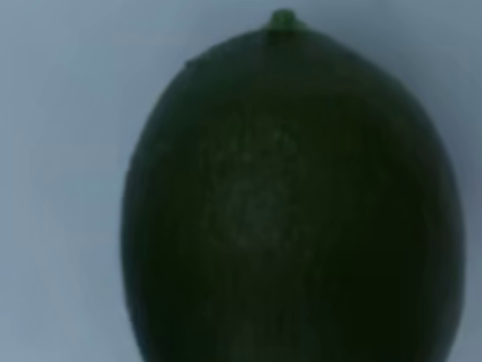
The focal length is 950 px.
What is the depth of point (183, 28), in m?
0.19
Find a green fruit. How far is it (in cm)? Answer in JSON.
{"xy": [294, 223], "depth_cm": 13.7}
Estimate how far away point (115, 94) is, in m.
0.20
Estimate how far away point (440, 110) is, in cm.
19.5
